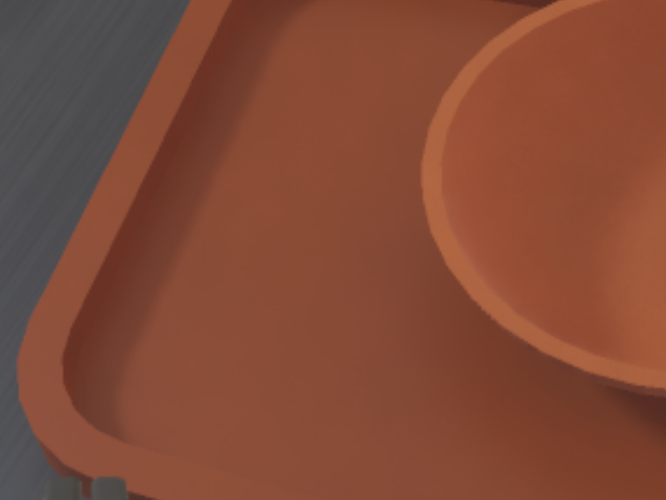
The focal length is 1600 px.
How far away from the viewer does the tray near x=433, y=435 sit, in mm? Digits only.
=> 263
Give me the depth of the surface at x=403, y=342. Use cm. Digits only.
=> 27.4
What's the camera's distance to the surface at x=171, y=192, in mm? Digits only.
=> 297
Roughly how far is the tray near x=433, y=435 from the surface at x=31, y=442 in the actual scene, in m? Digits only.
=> 0.068
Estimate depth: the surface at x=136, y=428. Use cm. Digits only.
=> 26.8
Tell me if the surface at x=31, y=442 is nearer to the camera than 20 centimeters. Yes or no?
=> no
